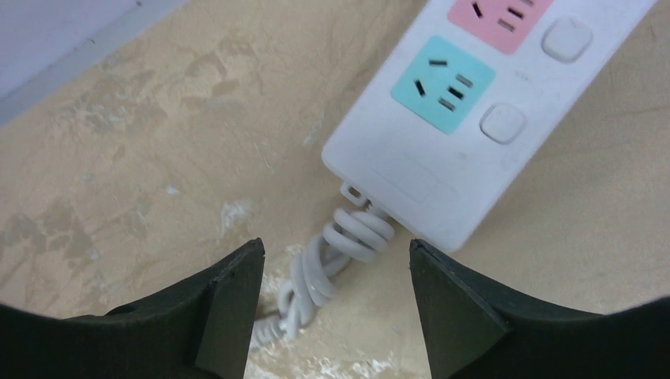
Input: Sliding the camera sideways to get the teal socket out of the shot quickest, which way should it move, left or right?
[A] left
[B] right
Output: A
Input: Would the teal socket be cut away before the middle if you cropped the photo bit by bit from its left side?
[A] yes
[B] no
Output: B
